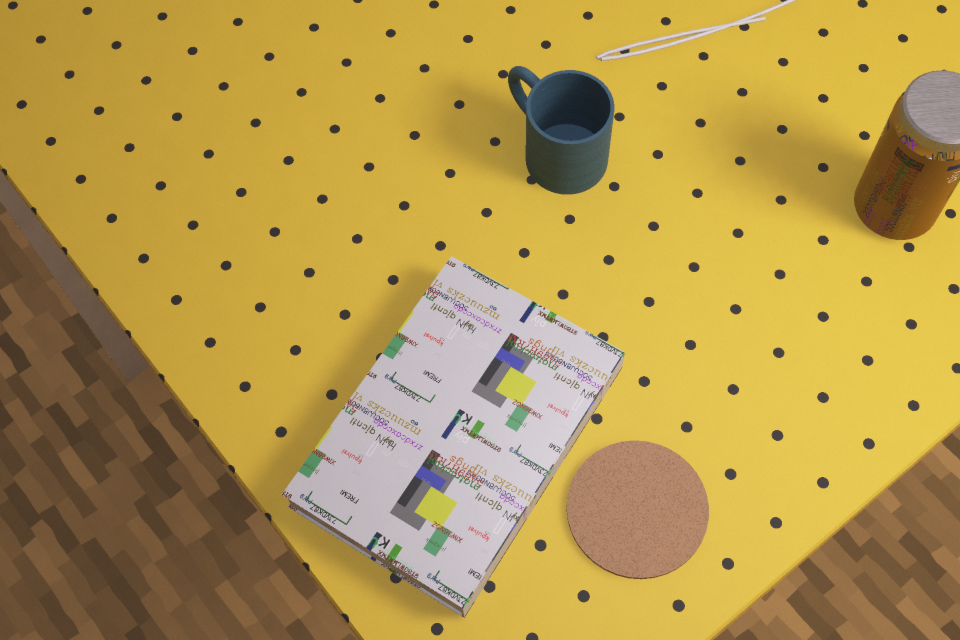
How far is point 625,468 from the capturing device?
0.972 m

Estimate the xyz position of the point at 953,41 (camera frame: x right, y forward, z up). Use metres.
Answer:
(0.399, 1.125, 0.234)

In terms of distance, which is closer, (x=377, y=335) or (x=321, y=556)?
(x=321, y=556)

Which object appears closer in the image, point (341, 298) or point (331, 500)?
point (331, 500)

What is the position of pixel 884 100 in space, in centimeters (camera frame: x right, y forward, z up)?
(33.4, 110.3, 18.1)

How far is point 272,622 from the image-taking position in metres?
1.743

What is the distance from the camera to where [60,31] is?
45.32 inches

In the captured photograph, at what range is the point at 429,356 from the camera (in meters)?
0.984

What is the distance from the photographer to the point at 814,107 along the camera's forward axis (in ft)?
3.614

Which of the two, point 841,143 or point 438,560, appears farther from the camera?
point 841,143

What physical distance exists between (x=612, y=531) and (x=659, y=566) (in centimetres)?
4.1

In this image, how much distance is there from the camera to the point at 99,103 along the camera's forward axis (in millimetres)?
1120

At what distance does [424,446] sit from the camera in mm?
955

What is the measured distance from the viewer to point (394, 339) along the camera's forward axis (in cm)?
99.0

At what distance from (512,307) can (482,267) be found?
6.2cm

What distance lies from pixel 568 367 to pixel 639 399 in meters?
0.063

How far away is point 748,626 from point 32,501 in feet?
3.187
